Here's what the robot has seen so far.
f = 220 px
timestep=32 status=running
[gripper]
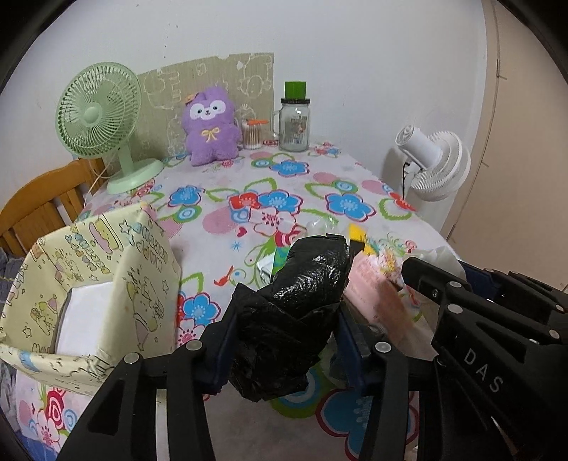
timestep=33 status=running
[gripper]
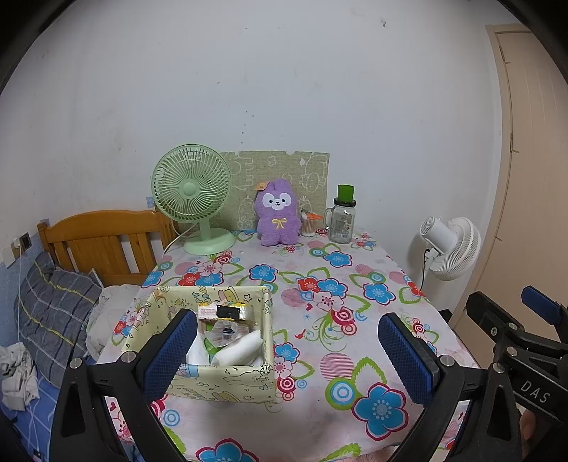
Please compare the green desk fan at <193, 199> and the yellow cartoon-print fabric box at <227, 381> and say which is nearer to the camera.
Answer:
The yellow cartoon-print fabric box.
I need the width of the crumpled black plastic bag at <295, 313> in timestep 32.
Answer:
54mm.
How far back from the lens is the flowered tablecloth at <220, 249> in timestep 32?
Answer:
263mm.
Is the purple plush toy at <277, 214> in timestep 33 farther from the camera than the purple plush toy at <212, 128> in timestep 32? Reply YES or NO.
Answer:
YES.
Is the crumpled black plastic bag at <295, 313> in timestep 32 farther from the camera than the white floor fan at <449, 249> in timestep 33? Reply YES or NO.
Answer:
NO.
